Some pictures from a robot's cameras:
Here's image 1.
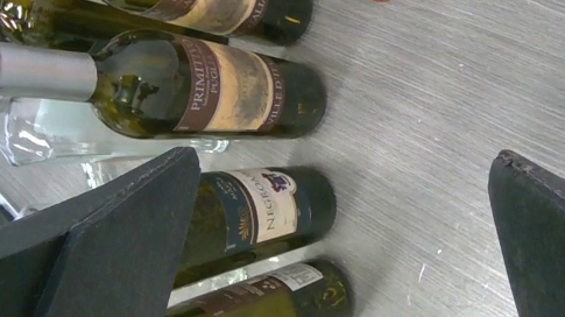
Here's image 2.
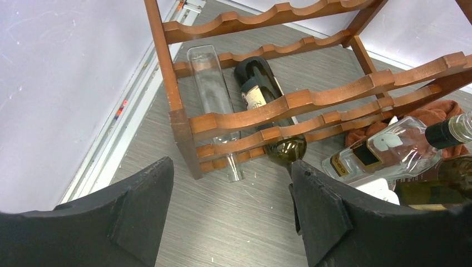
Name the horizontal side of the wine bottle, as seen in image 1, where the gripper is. Right.
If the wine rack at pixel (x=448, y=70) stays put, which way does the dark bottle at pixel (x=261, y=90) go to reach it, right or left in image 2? Right.
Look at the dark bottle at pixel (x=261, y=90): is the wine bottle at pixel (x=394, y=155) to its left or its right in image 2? Right.
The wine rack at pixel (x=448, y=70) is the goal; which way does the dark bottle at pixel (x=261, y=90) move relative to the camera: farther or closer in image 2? Closer.
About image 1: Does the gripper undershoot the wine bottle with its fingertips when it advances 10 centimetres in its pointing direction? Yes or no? Yes.
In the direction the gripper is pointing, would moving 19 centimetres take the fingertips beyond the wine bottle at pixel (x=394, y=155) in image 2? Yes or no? Yes.
